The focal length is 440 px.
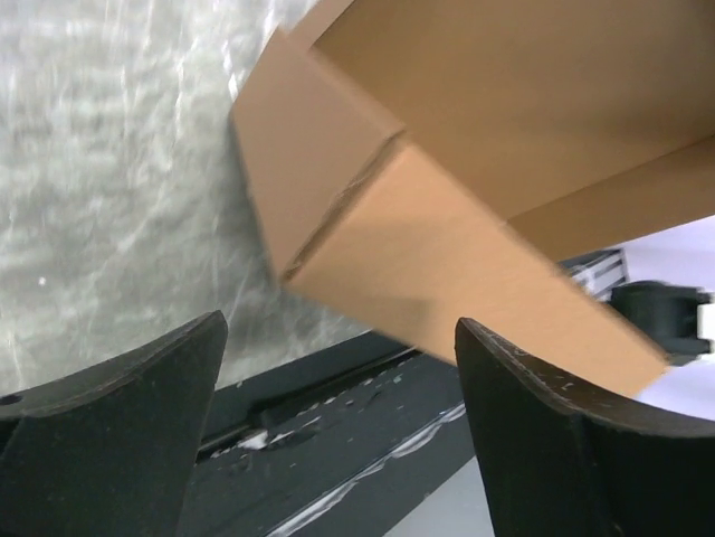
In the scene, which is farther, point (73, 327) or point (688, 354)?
point (688, 354)

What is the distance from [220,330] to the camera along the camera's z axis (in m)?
0.143

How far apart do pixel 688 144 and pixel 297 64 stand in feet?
0.985

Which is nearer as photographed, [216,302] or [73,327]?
[73,327]

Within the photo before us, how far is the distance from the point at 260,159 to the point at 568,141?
0.237 meters

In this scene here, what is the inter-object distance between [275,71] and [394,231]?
0.399ft

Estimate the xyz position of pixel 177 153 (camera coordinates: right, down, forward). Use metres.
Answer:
(-0.105, -0.069, 0.254)

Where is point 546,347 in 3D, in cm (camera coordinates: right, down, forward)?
(9.0, 3.6, 20.6)

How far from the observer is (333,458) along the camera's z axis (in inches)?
12.05

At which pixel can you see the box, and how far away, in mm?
[448, 214], 138 mm

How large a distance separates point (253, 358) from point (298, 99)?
16.4cm

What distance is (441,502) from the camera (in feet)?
1.239

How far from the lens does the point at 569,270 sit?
0.590m

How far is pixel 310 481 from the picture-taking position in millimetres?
292

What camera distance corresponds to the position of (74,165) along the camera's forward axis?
0.220 metres

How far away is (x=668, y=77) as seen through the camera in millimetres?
268

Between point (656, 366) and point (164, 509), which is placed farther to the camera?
point (656, 366)

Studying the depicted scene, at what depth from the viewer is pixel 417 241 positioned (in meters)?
0.142
